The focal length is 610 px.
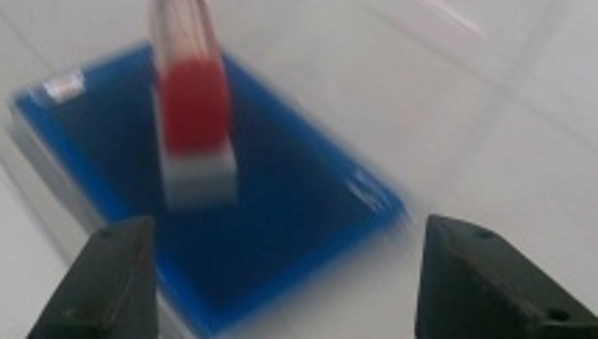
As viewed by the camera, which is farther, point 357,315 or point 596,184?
point 596,184

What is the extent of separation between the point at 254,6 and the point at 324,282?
165 mm

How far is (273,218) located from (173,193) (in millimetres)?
35

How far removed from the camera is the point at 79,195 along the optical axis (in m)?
0.20

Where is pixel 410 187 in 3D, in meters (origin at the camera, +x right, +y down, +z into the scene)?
(0.041, 0.007, 0.232)

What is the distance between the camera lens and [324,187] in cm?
20.6

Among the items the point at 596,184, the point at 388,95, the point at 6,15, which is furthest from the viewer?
the point at 6,15

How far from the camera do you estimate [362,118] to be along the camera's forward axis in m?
0.26

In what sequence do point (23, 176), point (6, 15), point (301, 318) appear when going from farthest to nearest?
point (6, 15) > point (23, 176) > point (301, 318)

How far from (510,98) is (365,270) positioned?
11.6cm

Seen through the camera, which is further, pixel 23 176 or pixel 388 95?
pixel 388 95

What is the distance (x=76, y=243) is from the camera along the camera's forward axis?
0.20m

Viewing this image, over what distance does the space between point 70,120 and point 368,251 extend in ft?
0.39

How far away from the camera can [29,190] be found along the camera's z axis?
0.21m

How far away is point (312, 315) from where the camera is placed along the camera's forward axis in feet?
0.62

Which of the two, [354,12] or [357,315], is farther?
[354,12]

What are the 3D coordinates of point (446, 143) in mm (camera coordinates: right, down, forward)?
(58, -10, 250)

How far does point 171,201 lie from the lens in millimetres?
198

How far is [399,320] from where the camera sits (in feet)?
0.63

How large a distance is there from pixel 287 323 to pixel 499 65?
0.551 ft

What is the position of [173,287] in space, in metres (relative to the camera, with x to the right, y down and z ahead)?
(-0.037, 0.035, 0.174)

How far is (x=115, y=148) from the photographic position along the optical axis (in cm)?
21.3
